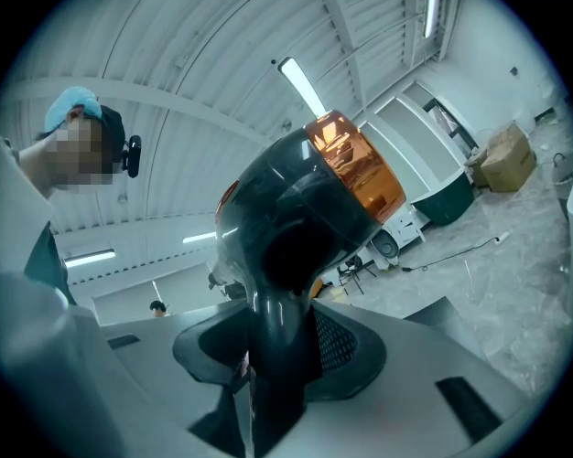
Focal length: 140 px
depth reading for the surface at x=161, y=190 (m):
1.60
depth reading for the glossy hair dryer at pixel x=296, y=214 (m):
0.08
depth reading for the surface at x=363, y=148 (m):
0.08
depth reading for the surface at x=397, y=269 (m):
1.87
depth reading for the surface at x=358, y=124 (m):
2.58
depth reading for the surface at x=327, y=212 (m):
0.08
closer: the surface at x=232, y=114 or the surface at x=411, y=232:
surface at x=232, y=114
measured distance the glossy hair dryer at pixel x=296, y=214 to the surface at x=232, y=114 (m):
2.05
